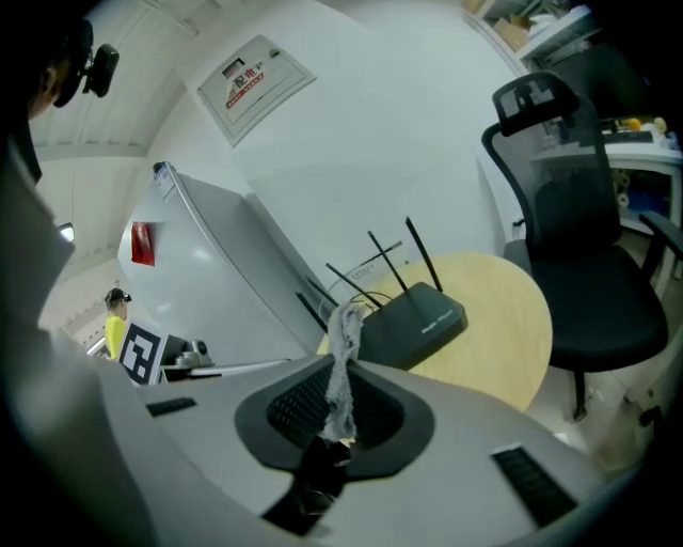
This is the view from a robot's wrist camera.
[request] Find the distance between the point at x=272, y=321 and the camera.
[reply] I'd say 46.4 centimetres.
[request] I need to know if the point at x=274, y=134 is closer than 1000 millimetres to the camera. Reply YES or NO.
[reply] YES
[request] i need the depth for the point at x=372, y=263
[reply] 68.4 centimetres.
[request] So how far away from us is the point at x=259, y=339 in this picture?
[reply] Looks like 47.5 centimetres.
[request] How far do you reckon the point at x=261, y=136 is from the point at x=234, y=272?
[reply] It's about 63.1 centimetres.
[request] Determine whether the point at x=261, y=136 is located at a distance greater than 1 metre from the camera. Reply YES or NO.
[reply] NO
